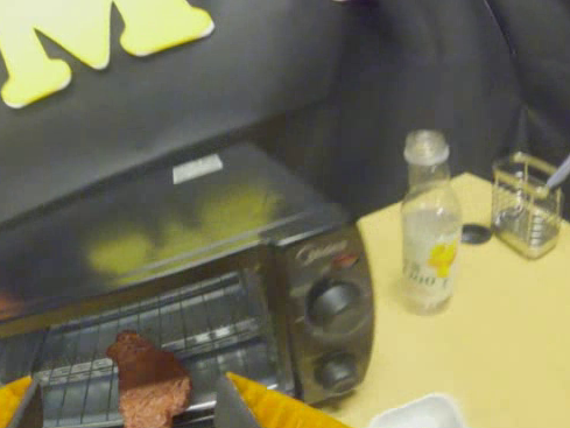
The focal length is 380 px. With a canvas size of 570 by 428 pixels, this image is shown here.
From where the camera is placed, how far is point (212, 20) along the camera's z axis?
1.689 ft

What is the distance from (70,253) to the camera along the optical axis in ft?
0.836

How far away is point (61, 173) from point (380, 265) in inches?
19.31

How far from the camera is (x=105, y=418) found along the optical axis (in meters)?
0.256

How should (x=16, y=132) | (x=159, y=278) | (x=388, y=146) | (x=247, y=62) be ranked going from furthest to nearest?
1. (x=388, y=146)
2. (x=247, y=62)
3. (x=16, y=132)
4. (x=159, y=278)

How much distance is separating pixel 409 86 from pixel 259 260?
614mm

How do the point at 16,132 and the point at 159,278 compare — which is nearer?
the point at 159,278

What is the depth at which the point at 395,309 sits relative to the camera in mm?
409

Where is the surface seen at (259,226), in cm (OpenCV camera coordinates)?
(-1.5, 0.9, 22.8)

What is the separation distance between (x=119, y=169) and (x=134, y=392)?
380 mm

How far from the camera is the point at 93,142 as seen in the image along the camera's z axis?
50.2cm

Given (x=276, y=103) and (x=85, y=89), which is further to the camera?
(x=276, y=103)

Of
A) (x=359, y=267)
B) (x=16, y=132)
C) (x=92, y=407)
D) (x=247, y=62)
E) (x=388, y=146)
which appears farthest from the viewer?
(x=388, y=146)

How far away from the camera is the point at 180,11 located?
19.45 inches

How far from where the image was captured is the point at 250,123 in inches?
22.83

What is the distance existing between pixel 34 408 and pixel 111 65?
53.7 centimetres

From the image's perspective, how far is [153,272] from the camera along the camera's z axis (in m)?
0.199

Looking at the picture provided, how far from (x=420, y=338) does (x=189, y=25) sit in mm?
557

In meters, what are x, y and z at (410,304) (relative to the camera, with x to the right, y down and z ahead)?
(0.152, 0.107, 0.403)

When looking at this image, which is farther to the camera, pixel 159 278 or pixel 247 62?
pixel 247 62

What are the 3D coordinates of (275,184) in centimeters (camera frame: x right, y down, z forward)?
(-0.7, -2.5, 29.2)

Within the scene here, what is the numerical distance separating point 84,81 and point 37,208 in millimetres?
243

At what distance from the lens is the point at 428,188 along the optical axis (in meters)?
0.337
